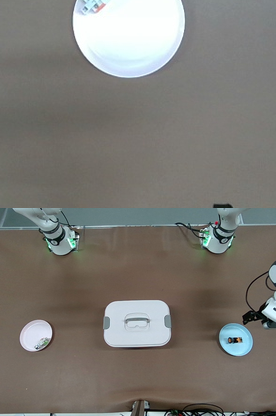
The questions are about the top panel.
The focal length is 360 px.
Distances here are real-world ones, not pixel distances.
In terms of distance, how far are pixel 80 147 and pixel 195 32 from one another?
0.289 metres

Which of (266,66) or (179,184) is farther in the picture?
(179,184)

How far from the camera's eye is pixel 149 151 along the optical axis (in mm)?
665

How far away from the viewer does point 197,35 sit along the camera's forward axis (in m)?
0.612

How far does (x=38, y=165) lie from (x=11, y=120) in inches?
3.77

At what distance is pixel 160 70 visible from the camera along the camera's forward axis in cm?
62.8

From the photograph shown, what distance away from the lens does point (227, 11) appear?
0.601 metres

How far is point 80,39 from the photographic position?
0.600 meters

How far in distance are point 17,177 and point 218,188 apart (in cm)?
37.3

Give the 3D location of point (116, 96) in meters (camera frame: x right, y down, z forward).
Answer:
(-0.037, -0.014, 0.640)

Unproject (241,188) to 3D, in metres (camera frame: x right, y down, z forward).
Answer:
(0.191, 0.155, 0.684)

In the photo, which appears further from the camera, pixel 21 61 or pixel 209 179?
pixel 209 179

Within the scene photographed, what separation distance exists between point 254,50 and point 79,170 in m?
0.379

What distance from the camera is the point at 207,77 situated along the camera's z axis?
2.068ft

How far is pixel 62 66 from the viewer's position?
2.053ft

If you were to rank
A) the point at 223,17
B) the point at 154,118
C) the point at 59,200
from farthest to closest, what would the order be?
the point at 59,200 > the point at 154,118 > the point at 223,17

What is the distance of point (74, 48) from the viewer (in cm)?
61.8

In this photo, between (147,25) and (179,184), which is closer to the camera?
(147,25)

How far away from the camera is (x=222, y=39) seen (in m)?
0.613

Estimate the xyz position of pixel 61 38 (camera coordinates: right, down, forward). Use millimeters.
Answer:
(-131, -111, 614)

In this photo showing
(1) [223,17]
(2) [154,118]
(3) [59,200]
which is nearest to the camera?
(1) [223,17]

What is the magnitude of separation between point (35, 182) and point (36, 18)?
0.302 meters

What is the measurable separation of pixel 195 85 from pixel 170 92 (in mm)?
46
